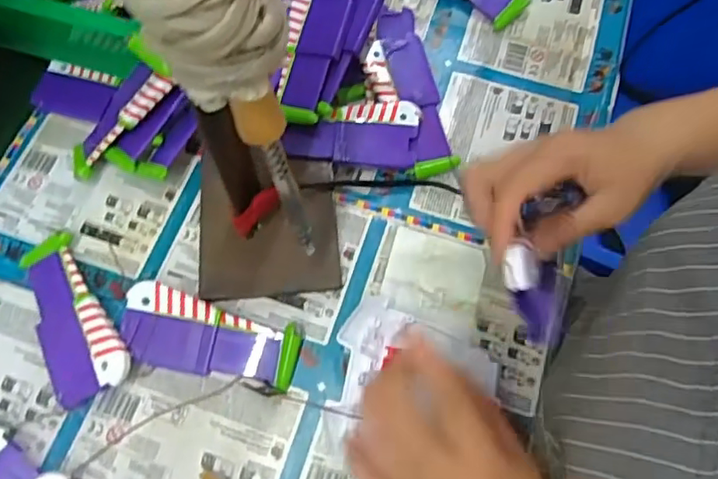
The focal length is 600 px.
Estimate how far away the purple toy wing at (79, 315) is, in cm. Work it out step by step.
Edge pixels: (29, 252), (100, 391)
Actual size ≈ 10.8 cm
Apparent size = √((100 − 29)² + (391 − 252)²) = 156 px
Depth = focal length × actual size / apparent size = 600 × 10.8 / 156 = 41.5 cm
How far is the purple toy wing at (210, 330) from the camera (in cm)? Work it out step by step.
Edge pixels: (123, 315), (296, 368)
Actual size ≈ 12.5 cm
Apparent size = √((296 − 123)² + (368 − 315)²) = 181 px
Depth = focal length × actual size / apparent size = 600 × 12.5 / 181 = 41.4 cm
